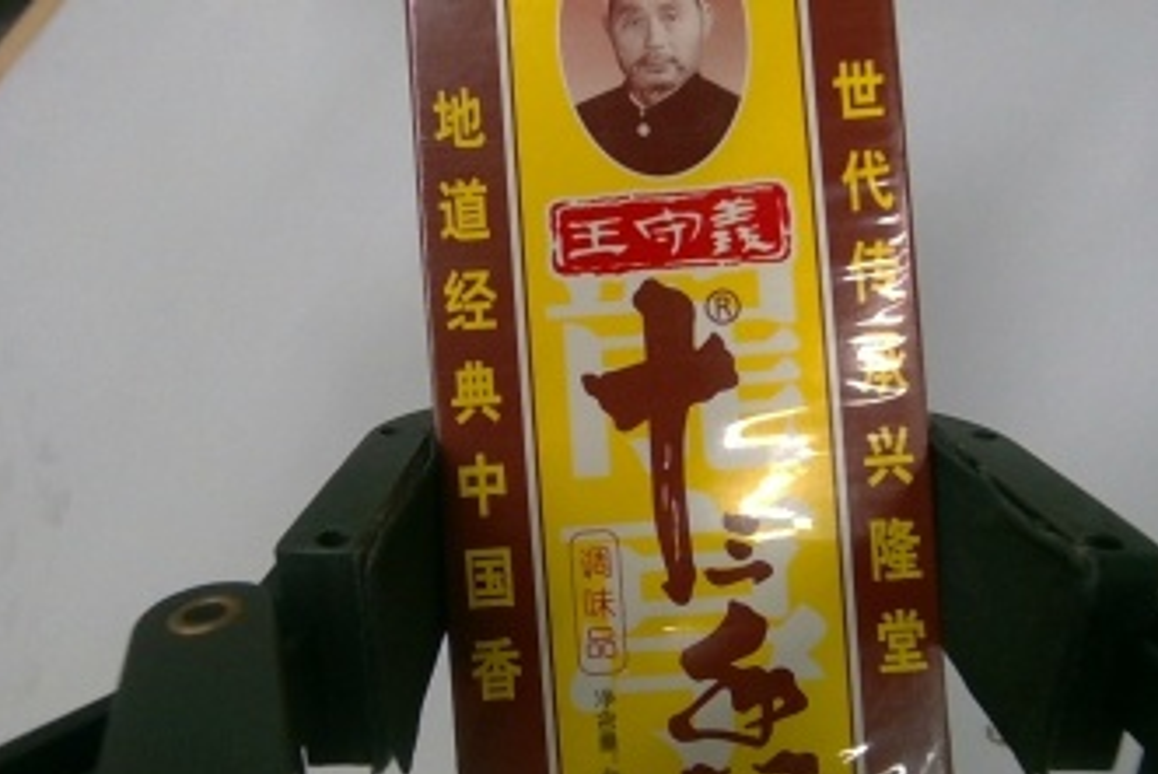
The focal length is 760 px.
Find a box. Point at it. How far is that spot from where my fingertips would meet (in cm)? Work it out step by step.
Where the fingertips would meet: pixel (664, 471), depth ≈ 11.4 cm
Box: pixel (683, 411), depth ≈ 8.0 cm
Forward = object depth − fingertip depth = 8.0 − 11.4 = -3.4 cm
Right of the fingertips ≈ -0.1 cm
Down from the fingertips ≈ -0.8 cm
Distance = √(forward² + right² + down²) = √((-3.4)² + (-0.1)² + (-0.8)²) = 3.5 cm
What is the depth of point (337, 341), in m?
0.236
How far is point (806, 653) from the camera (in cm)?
8.1
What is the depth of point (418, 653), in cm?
7.4
